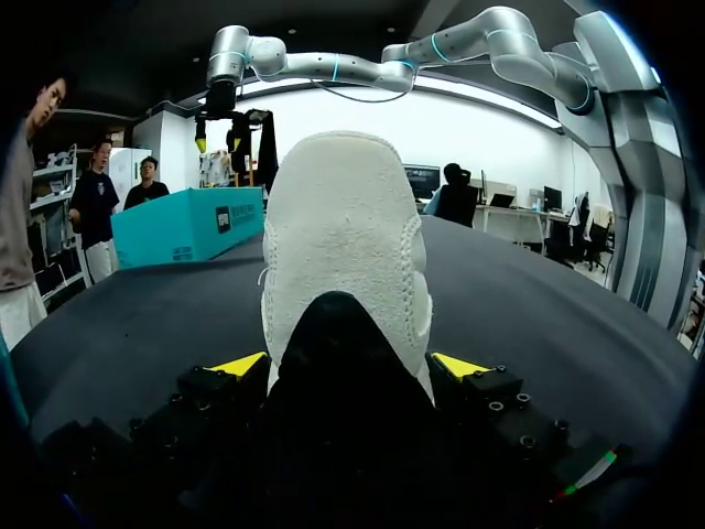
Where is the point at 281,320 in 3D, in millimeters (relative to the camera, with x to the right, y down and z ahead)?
(-23, 17, 75)

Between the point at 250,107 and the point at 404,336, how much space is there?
378.9 cm

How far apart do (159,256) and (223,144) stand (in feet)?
11.21

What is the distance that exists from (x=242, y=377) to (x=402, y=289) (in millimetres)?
64

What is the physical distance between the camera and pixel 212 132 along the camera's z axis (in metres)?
2.67

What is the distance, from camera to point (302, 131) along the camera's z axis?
2.75 meters

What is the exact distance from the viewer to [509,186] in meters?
2.97

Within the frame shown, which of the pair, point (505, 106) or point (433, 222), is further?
point (505, 106)

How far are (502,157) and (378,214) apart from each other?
4.10 meters

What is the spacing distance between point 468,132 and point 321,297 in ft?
12.53

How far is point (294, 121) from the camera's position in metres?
2.69

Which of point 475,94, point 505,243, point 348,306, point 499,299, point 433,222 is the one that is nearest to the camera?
point 348,306

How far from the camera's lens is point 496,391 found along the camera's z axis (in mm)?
55

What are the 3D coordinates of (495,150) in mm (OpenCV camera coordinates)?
(2280, -1892, 2804)

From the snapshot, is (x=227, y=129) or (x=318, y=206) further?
(x=227, y=129)

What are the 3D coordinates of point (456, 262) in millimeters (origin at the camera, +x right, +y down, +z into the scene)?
(159, -11, 324)

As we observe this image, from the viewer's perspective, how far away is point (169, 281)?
0.28 meters

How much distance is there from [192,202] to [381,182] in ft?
1.30

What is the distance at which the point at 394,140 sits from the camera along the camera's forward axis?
280.9cm

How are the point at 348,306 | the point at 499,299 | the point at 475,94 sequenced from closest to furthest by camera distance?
the point at 348,306
the point at 499,299
the point at 475,94

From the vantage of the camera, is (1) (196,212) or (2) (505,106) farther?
(2) (505,106)

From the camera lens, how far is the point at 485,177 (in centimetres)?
278.2

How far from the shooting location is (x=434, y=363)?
0.298 feet
